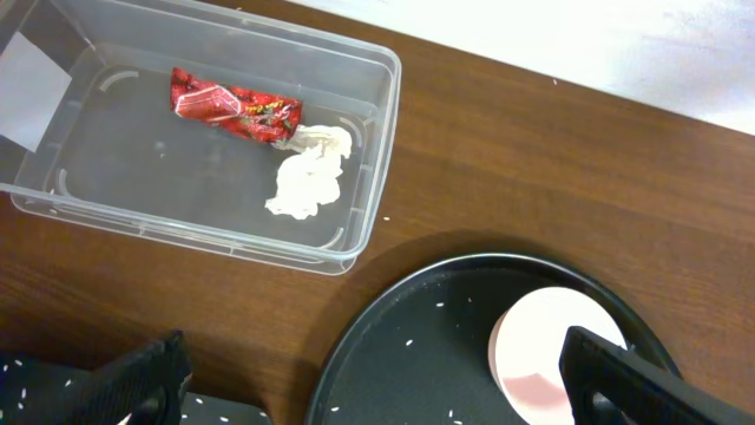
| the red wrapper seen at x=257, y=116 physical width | 4.6 cm. |
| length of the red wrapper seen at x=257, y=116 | 13.2 cm. |
